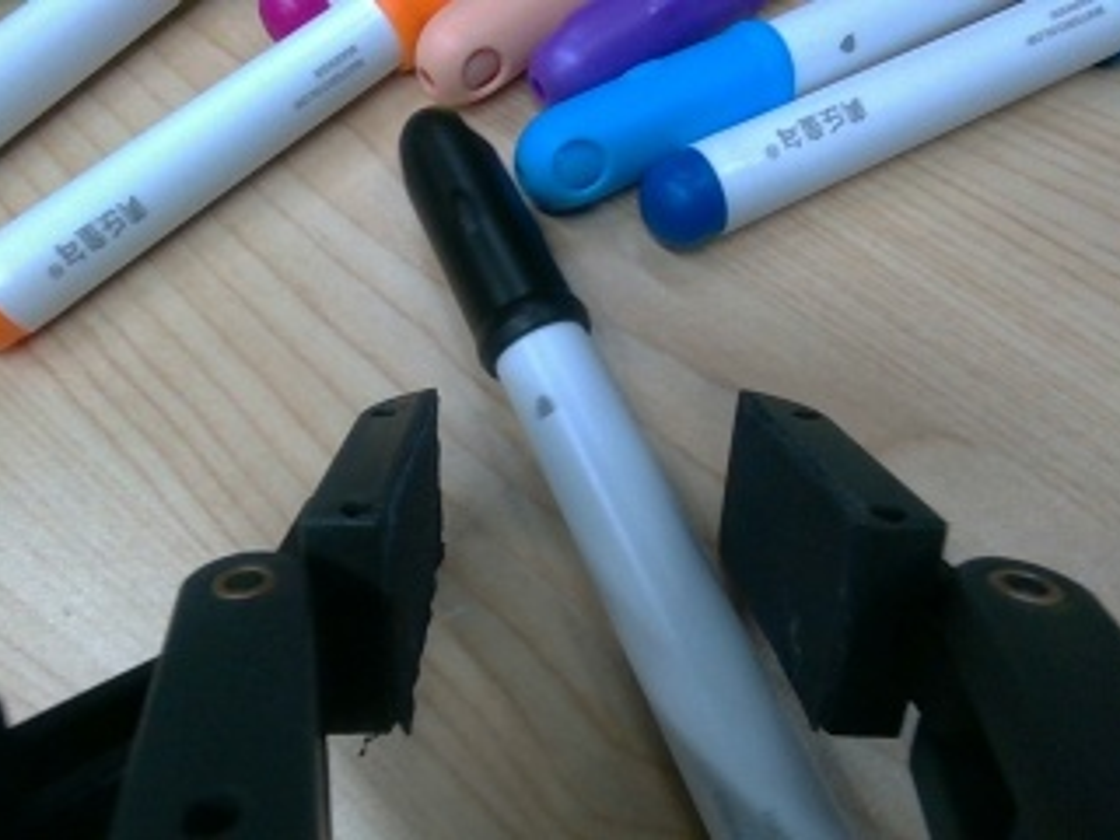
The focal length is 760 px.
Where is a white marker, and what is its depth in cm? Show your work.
Position in the image: (803, 148)
Endpoints: (918, 50), (951, 127)
Size in the image = √((951 - 918)² + (127 - 50)²) = 84 px
Actual size ≈ 1.4 cm
Distance = focal length × actual size / size in the image = 760 × 1.4 / 84 = 12.7 cm
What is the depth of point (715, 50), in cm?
12.6
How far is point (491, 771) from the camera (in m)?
0.100
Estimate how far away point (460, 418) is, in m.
0.119
